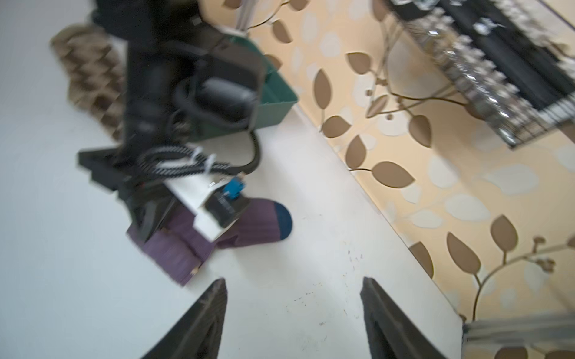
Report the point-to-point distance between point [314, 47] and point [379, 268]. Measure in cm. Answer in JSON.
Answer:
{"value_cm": 62}
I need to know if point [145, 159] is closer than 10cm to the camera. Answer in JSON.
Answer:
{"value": false}
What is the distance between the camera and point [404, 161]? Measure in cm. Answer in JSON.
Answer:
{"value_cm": 55}
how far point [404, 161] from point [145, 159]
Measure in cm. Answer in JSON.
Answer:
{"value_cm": 58}
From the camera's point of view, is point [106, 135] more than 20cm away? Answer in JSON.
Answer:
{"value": true}
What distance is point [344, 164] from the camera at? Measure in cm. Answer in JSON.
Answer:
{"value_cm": 67}
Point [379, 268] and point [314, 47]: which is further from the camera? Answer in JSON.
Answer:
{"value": "point [314, 47]"}
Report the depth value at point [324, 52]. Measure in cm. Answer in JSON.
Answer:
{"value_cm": 62}
